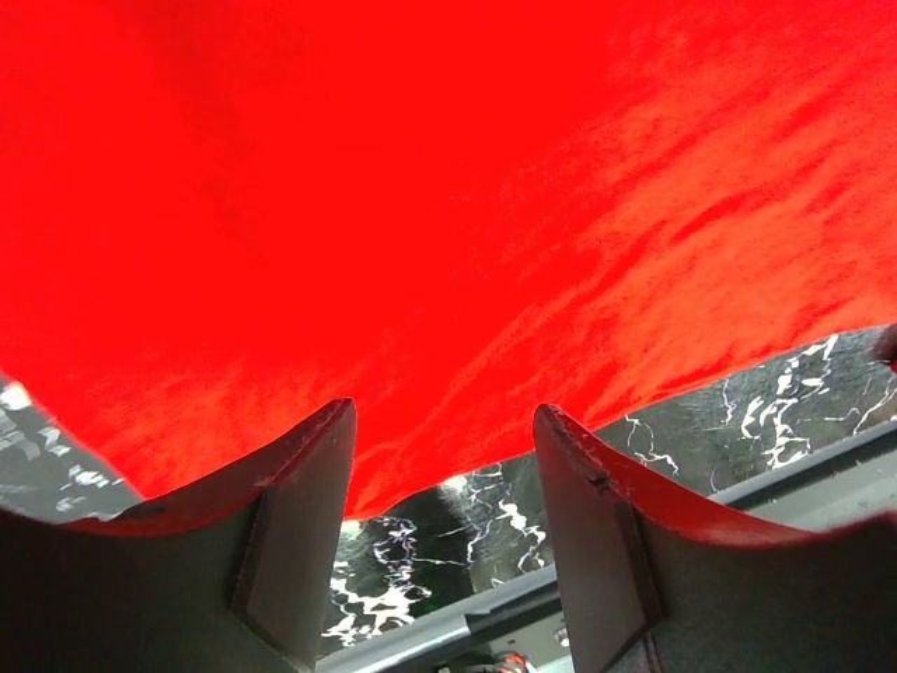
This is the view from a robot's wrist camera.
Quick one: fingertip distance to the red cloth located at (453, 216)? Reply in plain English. The Euclidean distance from the gripper fingertips to the red cloth located at (453, 216) is 64 mm.
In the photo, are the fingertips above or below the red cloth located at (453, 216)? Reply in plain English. In the photo, the fingertips are below the red cloth located at (453, 216).
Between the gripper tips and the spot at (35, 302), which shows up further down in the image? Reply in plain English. In the image, the gripper tips appear further down.
